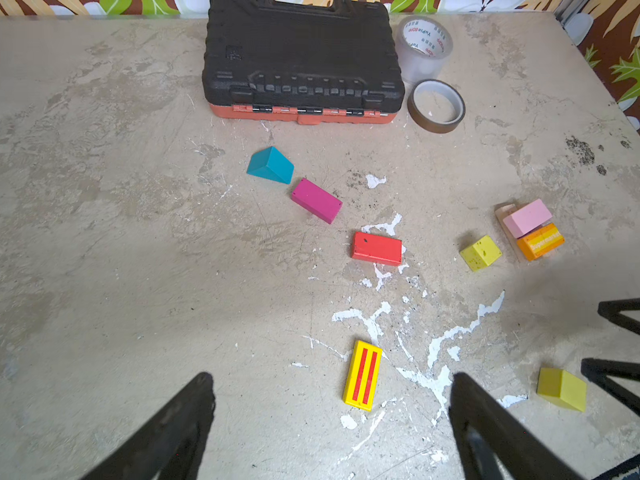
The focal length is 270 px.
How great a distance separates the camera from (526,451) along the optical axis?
6.0cm

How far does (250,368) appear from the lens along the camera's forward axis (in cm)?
28.3

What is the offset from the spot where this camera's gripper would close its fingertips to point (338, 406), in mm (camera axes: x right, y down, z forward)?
(16, 111, 185)

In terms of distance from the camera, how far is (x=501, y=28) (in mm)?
535

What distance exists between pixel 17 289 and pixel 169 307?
0.146 metres

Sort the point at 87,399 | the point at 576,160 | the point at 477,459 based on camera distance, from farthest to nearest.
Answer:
the point at 576,160 > the point at 87,399 > the point at 477,459

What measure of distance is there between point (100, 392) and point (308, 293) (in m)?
0.213

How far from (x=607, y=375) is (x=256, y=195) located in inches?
14.77

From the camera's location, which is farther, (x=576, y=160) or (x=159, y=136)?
(x=576, y=160)

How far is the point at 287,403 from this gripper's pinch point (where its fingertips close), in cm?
21.3

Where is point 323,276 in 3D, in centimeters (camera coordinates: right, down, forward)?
(0.5, 4.0, 32.3)

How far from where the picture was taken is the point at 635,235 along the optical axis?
395 mm

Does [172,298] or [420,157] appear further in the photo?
[420,157]

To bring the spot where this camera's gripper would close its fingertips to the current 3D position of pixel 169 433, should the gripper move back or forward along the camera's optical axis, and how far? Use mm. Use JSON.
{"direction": "back", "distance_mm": 23}

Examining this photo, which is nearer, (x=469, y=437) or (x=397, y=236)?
(x=469, y=437)

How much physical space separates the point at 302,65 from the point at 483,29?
0.437m

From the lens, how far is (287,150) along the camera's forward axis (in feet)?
1.234

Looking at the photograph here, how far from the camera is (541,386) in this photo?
29.8 centimetres

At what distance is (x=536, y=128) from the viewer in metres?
0.447

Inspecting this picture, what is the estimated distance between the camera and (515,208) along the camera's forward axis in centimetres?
37.0

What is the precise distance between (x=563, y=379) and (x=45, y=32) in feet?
2.582

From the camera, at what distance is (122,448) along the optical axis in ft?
0.215

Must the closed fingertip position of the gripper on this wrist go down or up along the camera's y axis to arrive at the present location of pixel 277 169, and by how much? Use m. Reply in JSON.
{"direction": "up", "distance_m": 0.134}

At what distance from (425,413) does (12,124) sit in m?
0.579

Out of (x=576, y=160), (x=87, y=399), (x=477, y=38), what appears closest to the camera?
(x=87, y=399)

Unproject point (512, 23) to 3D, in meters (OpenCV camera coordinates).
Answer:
(0.408, -0.429, 0.546)

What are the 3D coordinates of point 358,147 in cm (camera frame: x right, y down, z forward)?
(5.7, -12.7, 39.2)
